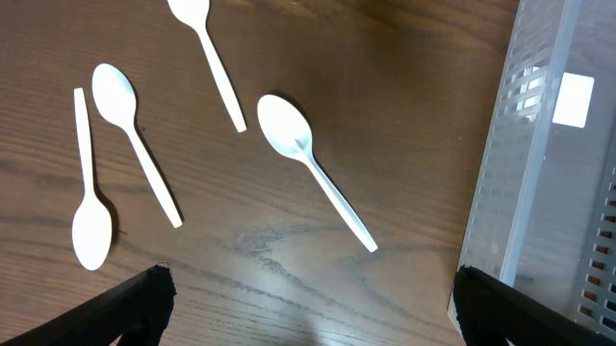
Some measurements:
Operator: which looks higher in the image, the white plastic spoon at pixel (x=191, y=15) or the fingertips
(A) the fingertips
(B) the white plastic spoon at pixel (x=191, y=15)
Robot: (B)
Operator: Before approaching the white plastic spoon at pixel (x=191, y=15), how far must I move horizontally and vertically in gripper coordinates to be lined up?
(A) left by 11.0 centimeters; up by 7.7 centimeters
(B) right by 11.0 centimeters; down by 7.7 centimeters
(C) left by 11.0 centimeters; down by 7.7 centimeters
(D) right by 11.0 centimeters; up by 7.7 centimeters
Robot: (A)
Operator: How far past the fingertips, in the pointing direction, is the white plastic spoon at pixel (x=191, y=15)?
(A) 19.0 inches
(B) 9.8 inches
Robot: (B)
